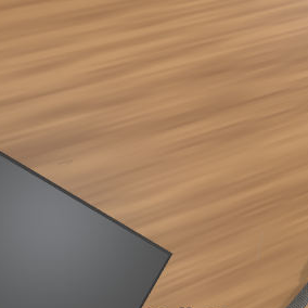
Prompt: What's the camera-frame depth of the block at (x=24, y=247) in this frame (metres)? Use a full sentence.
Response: Along the camera's viewing axis, the block at (x=24, y=247) is 0.152 m out.

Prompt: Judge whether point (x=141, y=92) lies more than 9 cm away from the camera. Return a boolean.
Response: true

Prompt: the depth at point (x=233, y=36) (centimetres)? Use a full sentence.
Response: From the viewpoint of this photo, point (x=233, y=36) is 19.7 cm away.

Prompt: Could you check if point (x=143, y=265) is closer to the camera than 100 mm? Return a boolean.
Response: false

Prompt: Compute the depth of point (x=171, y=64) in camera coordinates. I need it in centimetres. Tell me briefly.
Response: The range from the camera to point (x=171, y=64) is 19.0 cm.

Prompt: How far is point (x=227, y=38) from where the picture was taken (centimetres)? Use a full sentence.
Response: In this image, the depth of point (x=227, y=38) is roughly 19.6 cm.

